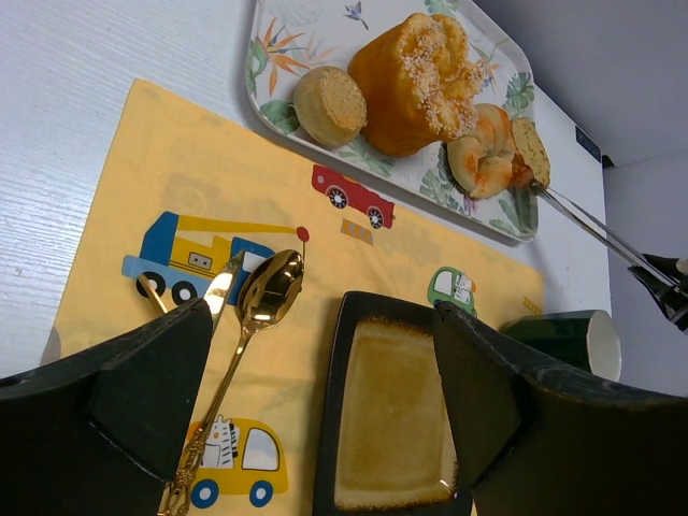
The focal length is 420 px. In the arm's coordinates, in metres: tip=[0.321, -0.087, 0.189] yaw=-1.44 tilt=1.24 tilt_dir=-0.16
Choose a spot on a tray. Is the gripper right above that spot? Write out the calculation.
Tray: at (297, 34)
Where the gripper would land: (163, 335)
Offset right in the picture: about 0.084 m
Offset up in the picture: about 0.273 m
Picture right, in the arm's axes = (cos(yaw), sin(yaw)) = (cos(-1.44), sin(-1.44)) = (0.130, -0.991)
Picture up, in the arm's axes = (-sin(yaw), cos(yaw)) = (0.991, 0.130)
Move = offset right * picture right + offset up * picture up = 0.084 * (0.130, -0.991) + 0.273 * (0.991, 0.130) = (0.281, -0.048) m
Target = tip + move = (0.321, -0.087) + (0.281, -0.048) = (0.602, -0.135) m
Length of the move = sqrt(0.281^2 + (-0.048)^2) = 0.285 m
Lined up (within 0.02 m)? 0.285 >= 0.02, so no
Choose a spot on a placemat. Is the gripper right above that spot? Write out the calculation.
Placemat: at (197, 188)
Where the gripper would land: (163, 335)
Offset right in the picture: about 0.012 m
Offset up in the picture: about 0.106 m
Picture right, in the arm's axes = (cos(yaw), sin(yaw)) = (cos(-1.44), sin(-1.44)) = (0.130, -0.991)
Picture up, in the arm's axes = (-sin(yaw), cos(yaw)) = (0.991, 0.130)
Move = offset right * picture right + offset up * picture up = 0.012 * (0.130, -0.991) + 0.106 * (0.991, 0.130) = (0.107, 0.002) m
Target = tip + move = (0.321, -0.087) + (0.107, 0.002) = (0.428, -0.085) m
Length of the move = sqrt(0.107^2 + 0.002^2) = 0.107 m
Lined up (within 0.02 m)? 0.107 >= 0.02, so no
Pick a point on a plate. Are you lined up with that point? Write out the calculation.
Plate: at (385, 454)
Where the gripper would land: (163, 335)
Offset right in the picture: about 0.199 m
Offset up in the picture: about -0.096 m
Picture right, in the arm's axes = (cos(yaw), sin(yaw)) = (cos(-1.44), sin(-1.44)) = (0.130, -0.991)
Picture up, in the arm's axes = (-sin(yaw), cos(yaw)) = (0.991, 0.130)
Move = offset right * picture right + offset up * picture up = 0.199 * (0.130, -0.991) + (-0.096) * (0.991, 0.130) = (-0.069, -0.210) m
Target = tip + move = (0.321, -0.087) + (-0.069, -0.210) = (0.252, -0.297) m
Length of the move = sqrt((-0.069)^2 + (-0.210)^2) = 0.221 m
Lined up (within 0.02 m)? 0.221 >= 0.02, so no
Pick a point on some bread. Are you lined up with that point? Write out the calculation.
Bread: at (416, 80)
Where the gripper would land: (163, 335)
Offset right in the picture: about 0.151 m
Offset up in the picture: about 0.210 m
Picture right, in the arm's axes = (cos(yaw), sin(yaw)) = (cos(-1.44), sin(-1.44)) = (0.130, -0.991)
Picture up, in the arm's axes = (-sin(yaw), cos(yaw)) = (0.991, 0.130)
Move = offset right * picture right + offset up * picture up = 0.151 * (0.130, -0.991) + 0.210 * (0.991, 0.130) = (0.228, -0.122) m
Target = tip + move = (0.321, -0.087) + (0.228, -0.122) = (0.549, -0.209) m
Length of the move = sqrt(0.228^2 + (-0.122)^2) = 0.259 m
Lined up (within 0.02 m)? 0.259 >= 0.02, so no
